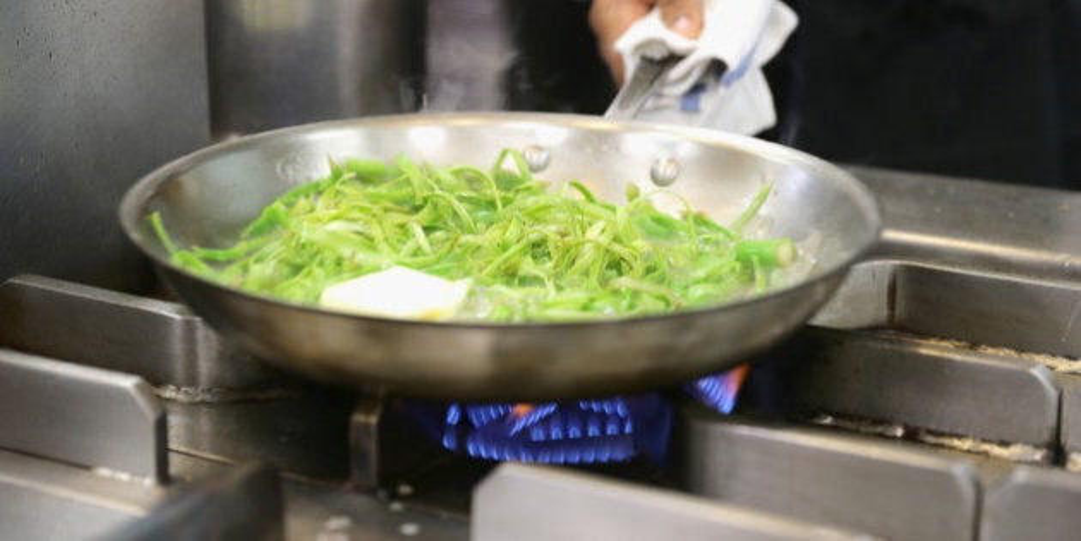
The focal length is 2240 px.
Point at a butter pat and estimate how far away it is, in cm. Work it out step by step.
Location: (397, 296)
Edge pixels: (320, 296), (467, 292)
Size in the image = √((467 − 320)² + (296 − 292)²) = 147 px
True size ≈ 5.6 cm
Distance from the camera = focal length × true size / size in the image = 2240 × 5.6 / 147 = 85.3 cm
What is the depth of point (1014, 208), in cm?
111.5
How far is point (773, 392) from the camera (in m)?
0.921
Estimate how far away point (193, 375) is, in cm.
94.3
